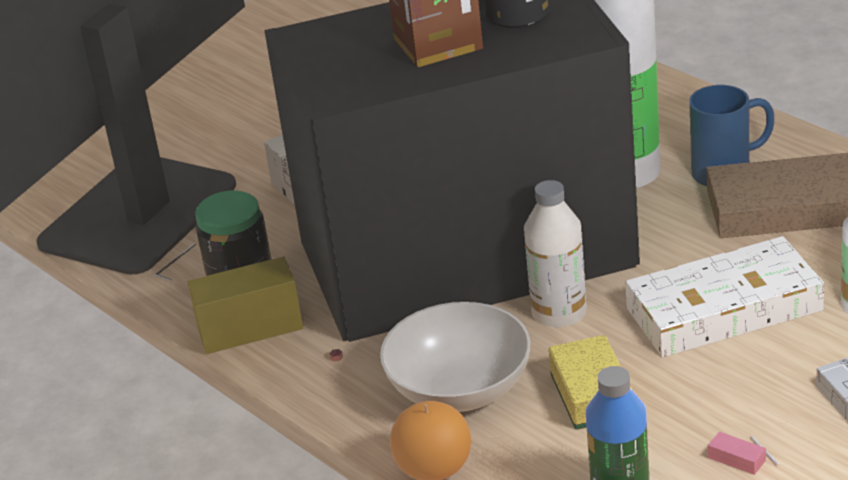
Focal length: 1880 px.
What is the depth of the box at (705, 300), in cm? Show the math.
Real size ~ 19.6 cm
Edge pixels: (636, 321), (812, 270)
Size in the image = sqrt((812 - 636)**2 + (321 - 270)**2) = 183 px
Depth = focal length * real size / size in the image = 1880 * 19.6 / 183 = 201.4 cm
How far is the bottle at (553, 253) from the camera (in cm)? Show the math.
Real size ~ 6.0 cm
Edge pixels: (526, 256), (582, 251)
Size in the image = sqrt((582 - 526)**2 + (256 - 251)**2) = 56 px
Depth = focal length * real size / size in the image = 1880 * 6.0 / 56 = 201.4 cm
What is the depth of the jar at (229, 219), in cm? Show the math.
Real size ~ 9.2 cm
Edge pixels: (223, 191), (239, 267)
Size in the image = sqrt((239 - 223)**2 + (267 - 191)**2) = 78 px
Depth = focal length * real size / size in the image = 1880 * 9.2 / 78 = 221.7 cm
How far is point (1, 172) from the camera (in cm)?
206.8
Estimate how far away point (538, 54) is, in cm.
195.9
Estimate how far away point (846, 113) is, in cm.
378.2
